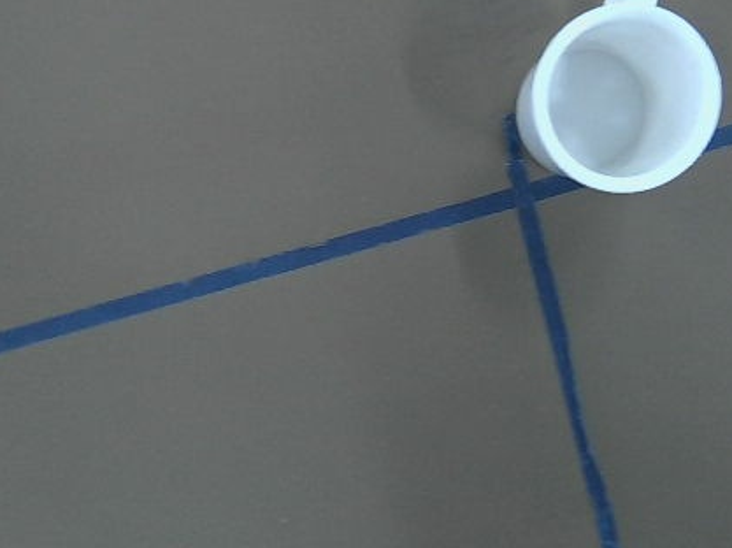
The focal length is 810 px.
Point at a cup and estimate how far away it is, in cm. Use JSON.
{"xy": [618, 106], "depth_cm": 39.1}
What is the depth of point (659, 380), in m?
0.405
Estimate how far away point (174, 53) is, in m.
0.384
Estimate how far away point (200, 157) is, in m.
0.387
